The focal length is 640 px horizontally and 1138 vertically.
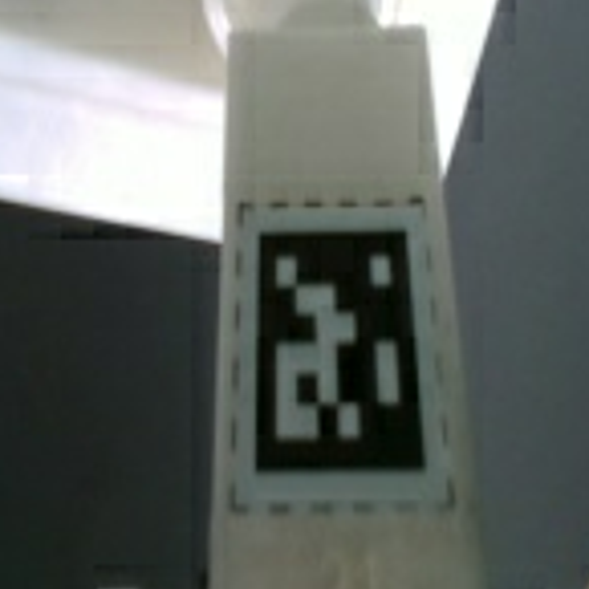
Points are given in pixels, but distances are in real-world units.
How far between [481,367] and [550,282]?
0.031 metres

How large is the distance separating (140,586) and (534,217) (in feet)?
0.632

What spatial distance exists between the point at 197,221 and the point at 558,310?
13.7 cm

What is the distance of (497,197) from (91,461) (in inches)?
6.34

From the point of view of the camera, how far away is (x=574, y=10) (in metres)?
0.178

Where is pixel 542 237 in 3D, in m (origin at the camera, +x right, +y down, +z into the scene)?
(0.082, -0.011, 0.213)

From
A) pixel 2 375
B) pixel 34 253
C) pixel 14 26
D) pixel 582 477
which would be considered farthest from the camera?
pixel 582 477

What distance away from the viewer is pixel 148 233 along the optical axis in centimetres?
20.3

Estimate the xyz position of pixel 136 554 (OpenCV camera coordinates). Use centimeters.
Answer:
(-6.9, 6.4, 28.2)

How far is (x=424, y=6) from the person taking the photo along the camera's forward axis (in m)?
0.140

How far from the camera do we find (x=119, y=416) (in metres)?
0.240

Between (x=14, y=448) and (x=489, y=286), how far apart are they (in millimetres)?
179

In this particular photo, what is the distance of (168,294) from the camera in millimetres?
215

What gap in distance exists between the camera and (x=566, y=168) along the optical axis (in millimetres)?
201

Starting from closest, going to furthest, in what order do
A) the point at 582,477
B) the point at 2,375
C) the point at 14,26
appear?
the point at 14,26
the point at 2,375
the point at 582,477

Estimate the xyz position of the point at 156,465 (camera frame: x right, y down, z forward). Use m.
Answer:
(-0.055, 0.038, 0.255)

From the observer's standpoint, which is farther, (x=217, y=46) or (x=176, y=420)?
(x=176, y=420)

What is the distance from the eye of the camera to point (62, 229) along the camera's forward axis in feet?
0.657

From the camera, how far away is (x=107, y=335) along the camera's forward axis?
8.72 inches

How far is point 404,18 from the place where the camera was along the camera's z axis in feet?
0.461

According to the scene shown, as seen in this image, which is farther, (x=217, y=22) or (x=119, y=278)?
(x=119, y=278)
